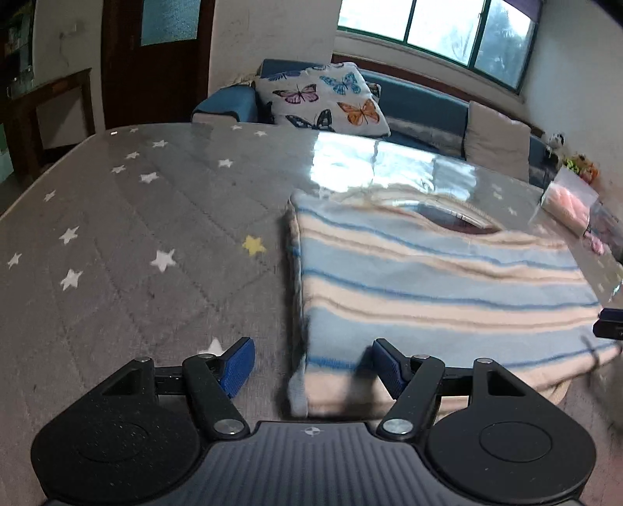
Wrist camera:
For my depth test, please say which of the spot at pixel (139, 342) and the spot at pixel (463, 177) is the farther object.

spot at pixel (463, 177)

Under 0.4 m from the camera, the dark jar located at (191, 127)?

no dark jar in view

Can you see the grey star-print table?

yes

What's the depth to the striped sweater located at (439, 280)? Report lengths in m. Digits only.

0.246

